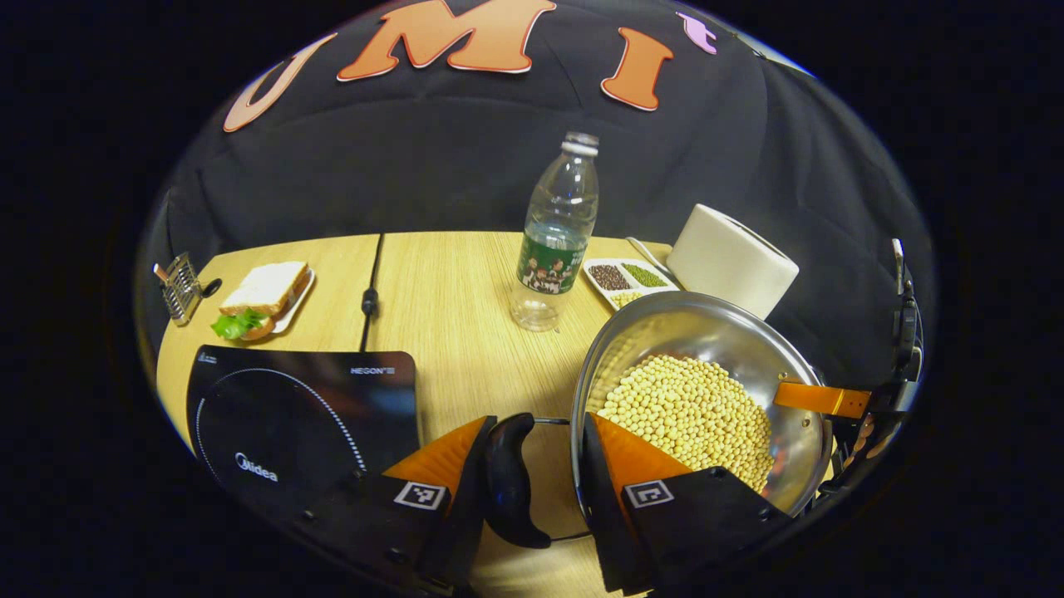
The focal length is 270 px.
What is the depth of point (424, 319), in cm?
26.0
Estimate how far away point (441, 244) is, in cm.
39.8
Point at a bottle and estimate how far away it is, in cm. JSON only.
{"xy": [563, 204], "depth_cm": 17.6}
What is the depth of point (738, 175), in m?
0.539
